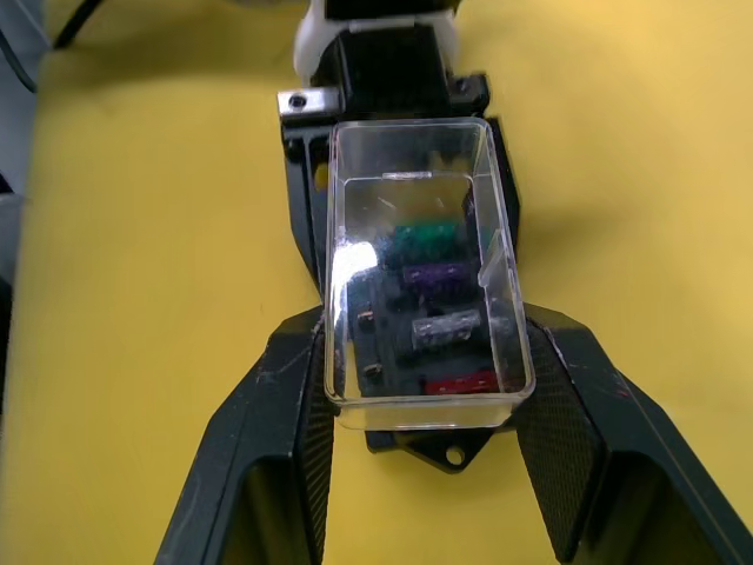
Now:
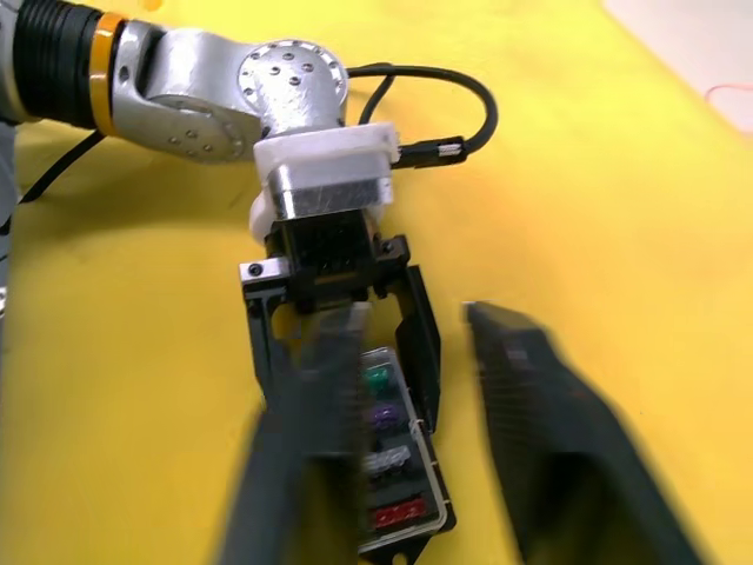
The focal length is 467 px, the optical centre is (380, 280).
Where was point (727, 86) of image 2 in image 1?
out of view
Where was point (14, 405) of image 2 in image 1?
[33, 260]
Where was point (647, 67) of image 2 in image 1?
out of view
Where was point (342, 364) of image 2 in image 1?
on the gripper
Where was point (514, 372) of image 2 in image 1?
on the gripper
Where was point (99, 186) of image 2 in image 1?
[132, 35]
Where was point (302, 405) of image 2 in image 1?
on the gripper
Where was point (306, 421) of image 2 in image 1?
on the gripper
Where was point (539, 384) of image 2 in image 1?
on the gripper
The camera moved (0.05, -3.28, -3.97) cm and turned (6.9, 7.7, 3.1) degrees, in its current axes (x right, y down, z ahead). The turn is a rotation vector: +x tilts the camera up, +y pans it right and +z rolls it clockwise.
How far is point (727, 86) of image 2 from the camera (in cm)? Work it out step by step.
Same point in image 1: out of view, so can't triangulate
Depth by eye ≈ 39.9 cm
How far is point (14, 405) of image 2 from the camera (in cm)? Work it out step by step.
Same point in image 1: (33, 260)
Lens distortion: small
Without the rotation = (33, 260) rotated by (-6.9, -7.7, -3.1) degrees = (-77, 340)
Disparity in x = -77 - 14 = -91 px
Pixels from centre = -77 - 380 = -457 px
Depth = (focal length · move right - pixels from centre · move ahead) / disparity = (467 · 0.05 - (-457) · (-3.97)) / (-91) = (23.35 - 1814.29) / (-91) = -1790.94 / (-91) = 19.7 cm
